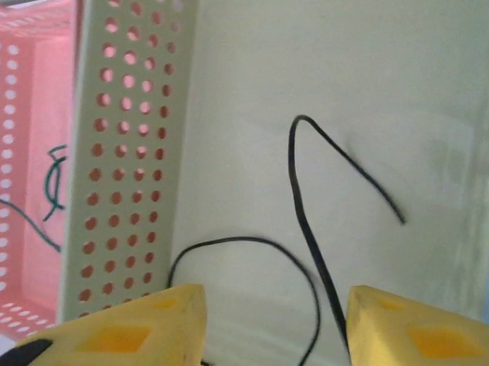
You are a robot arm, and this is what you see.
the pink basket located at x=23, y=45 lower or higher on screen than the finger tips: Higher.
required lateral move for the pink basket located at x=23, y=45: Left.
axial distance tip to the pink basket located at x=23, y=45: 305 millimetres.
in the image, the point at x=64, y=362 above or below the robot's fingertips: Below.
